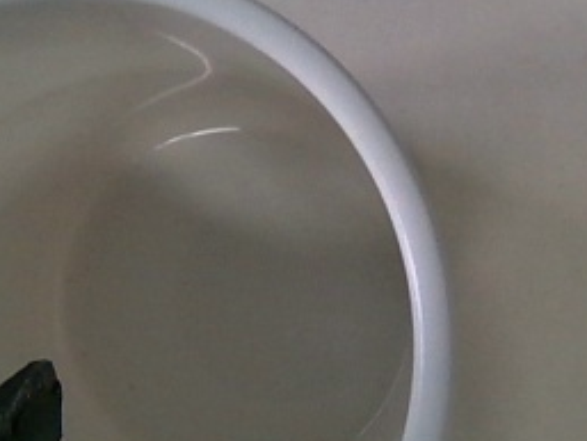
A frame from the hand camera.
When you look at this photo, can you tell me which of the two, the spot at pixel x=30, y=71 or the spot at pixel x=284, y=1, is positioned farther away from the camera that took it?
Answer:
the spot at pixel x=284, y=1
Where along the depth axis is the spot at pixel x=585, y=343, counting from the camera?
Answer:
0.183 metres
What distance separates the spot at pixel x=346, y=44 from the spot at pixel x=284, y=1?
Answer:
0.017 metres
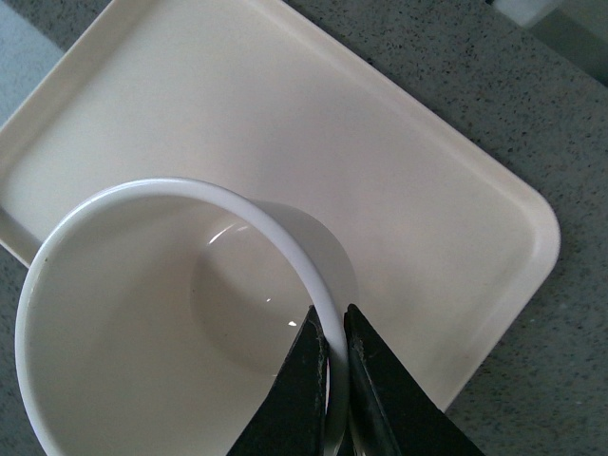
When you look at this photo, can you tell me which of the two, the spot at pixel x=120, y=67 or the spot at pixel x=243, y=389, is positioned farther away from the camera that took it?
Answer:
the spot at pixel x=120, y=67
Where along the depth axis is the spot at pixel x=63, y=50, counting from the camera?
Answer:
0.245 metres
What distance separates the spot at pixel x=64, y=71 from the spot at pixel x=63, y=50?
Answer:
0.025 metres
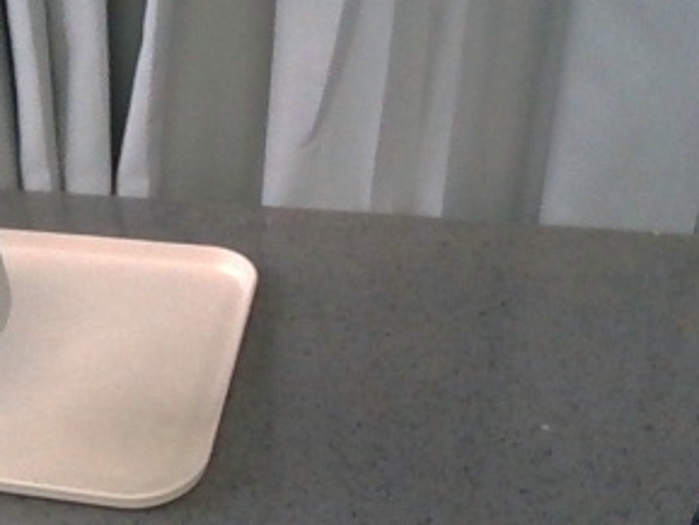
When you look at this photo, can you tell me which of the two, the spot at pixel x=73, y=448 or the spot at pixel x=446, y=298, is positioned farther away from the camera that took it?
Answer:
the spot at pixel x=446, y=298
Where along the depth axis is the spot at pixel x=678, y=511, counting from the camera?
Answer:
0.453 metres
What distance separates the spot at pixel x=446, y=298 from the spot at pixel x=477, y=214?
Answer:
0.118 metres
